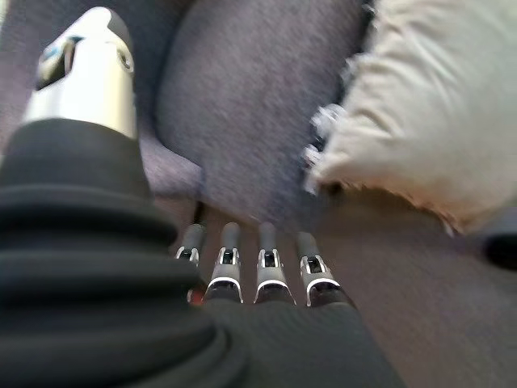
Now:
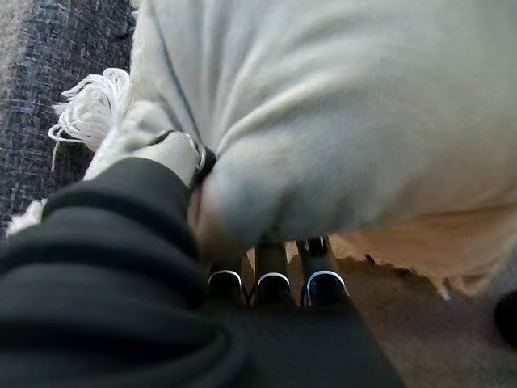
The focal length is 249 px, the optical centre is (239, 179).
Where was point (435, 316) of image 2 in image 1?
[423, 249]
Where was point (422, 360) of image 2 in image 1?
[406, 269]
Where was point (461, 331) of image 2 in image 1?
[435, 259]
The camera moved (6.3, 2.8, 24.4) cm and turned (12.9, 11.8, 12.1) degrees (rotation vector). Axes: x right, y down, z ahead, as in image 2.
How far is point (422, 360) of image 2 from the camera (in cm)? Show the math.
Match in image 1: (406, 269)
Lens distortion: too large to triangulate
Depth ≈ 30.5 cm
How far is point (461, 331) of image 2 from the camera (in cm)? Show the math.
Match in image 1: (435, 259)
Lens distortion: small
Corrected for the turn = (435, 259) rotated by (-12.9, -11.8, -12.1) degrees = (390, 273)
Disparity in x = 390 - 461 = -71 px
Pixels from centre = 390 - 239 = 151 px
Depth = (focal length * move right - pixels from centre * move ahead) / disparity = (249 * 6.3 - 151 * 24.4) / (-71) = (1568.7 - 3684.4) / (-71) = -2115.7 / (-71) = 29.8 cm
